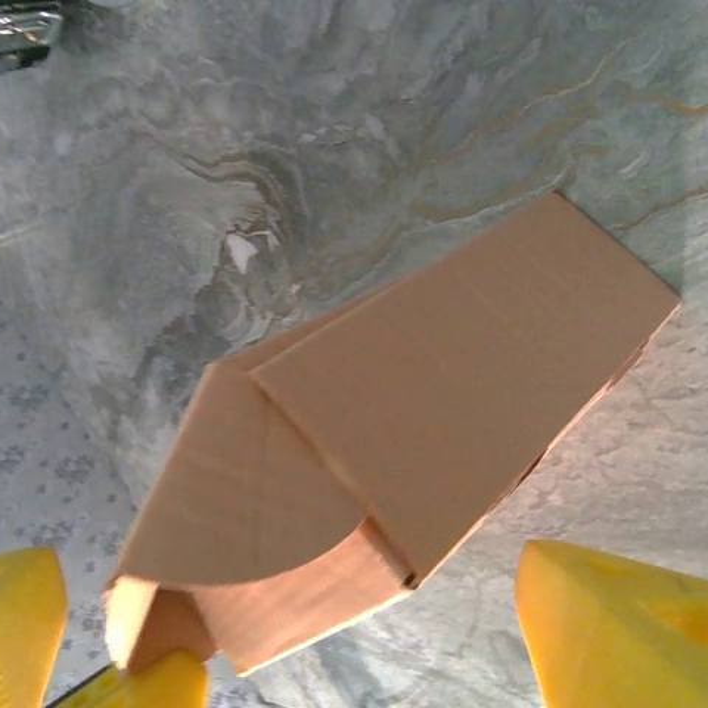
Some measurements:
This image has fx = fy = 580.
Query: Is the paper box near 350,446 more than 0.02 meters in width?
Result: yes
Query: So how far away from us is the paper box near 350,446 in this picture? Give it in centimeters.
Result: 8.9
